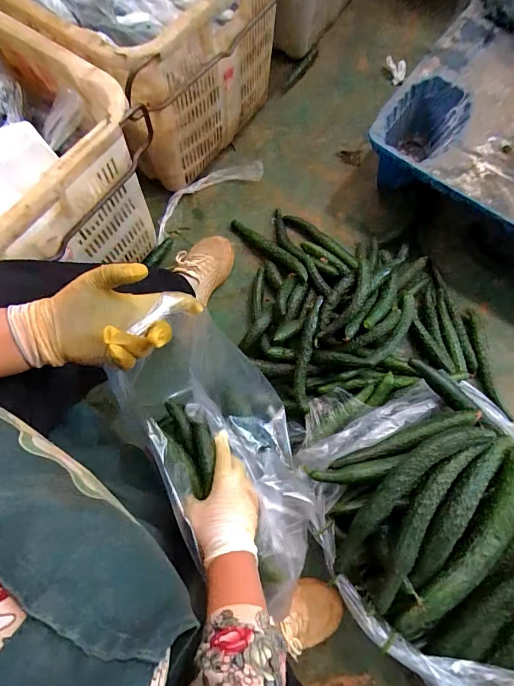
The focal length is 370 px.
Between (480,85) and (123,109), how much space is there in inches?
28.69

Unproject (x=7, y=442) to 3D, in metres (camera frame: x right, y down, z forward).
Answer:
(-0.155, 0.062, 0.232)

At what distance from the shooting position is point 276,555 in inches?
18.45

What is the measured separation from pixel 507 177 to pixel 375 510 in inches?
27.54

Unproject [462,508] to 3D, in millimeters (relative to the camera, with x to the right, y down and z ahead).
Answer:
(310, 249, 546)

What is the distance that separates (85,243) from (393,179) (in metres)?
0.652

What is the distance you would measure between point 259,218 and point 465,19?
66.4 cm

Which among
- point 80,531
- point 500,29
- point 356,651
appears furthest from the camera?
point 500,29

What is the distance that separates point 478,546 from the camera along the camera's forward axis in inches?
21.25

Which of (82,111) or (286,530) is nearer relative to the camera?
(286,530)

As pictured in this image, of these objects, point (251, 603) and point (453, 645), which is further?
point (453, 645)

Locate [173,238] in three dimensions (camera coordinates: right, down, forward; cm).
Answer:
(-19.7, -24.7, 88.5)

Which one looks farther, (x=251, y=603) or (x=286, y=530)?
(x=286, y=530)

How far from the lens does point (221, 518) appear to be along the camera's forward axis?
46.3cm

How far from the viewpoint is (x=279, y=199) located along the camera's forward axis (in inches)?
36.87

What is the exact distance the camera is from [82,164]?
19.77 inches

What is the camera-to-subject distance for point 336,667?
62.4 centimetres

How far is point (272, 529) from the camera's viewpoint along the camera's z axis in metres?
0.484

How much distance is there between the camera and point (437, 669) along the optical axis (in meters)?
0.509

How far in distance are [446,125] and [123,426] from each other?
0.961 meters

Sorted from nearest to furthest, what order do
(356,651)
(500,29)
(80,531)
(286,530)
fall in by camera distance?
(80,531), (286,530), (356,651), (500,29)

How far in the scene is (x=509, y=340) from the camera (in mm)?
779

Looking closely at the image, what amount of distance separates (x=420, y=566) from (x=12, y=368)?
1.968 ft
